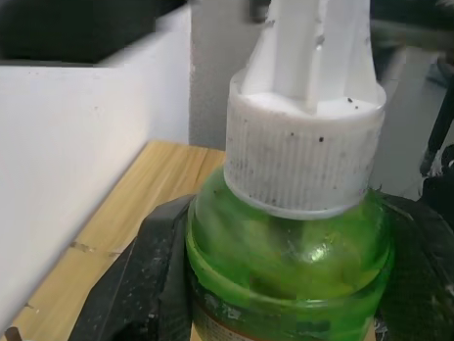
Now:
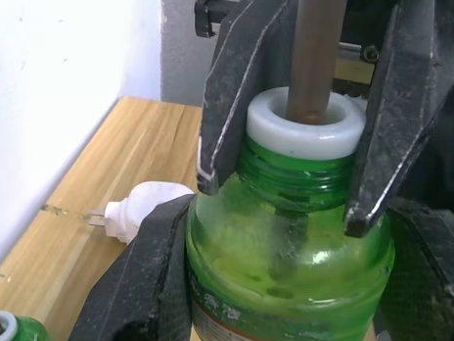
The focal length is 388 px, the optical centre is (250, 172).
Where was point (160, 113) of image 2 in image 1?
[185, 156]
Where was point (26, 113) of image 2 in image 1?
[62, 159]
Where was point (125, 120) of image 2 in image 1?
[152, 162]
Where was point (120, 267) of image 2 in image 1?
on the gripper
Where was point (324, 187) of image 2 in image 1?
moved
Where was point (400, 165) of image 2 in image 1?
moved
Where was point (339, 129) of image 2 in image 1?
moved
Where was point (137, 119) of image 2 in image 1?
[163, 161]
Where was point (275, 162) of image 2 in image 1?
moved
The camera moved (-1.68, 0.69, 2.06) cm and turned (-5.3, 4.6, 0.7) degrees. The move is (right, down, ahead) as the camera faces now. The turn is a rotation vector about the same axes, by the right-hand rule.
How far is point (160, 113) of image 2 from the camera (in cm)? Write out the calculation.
In image 1: (185, 156)
Lens distortion: small
With the camera's turn undone = (185, 156) rotated by (5.3, -4.6, -0.7) degrees = (151, 120)
Parallax in x = 151 - 160 = -9 px, too small to triangulate
Estimated depth ≈ 49.0 cm
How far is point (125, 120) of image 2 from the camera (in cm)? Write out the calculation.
In image 1: (152, 162)
Lens distortion: small
With the camera's turn undone = (152, 162) rotated by (5.3, -4.6, -0.7) degrees = (117, 127)
Parallax in x = 117 - 125 = -8 px, too small to triangulate
Estimated depth ≈ 47.0 cm
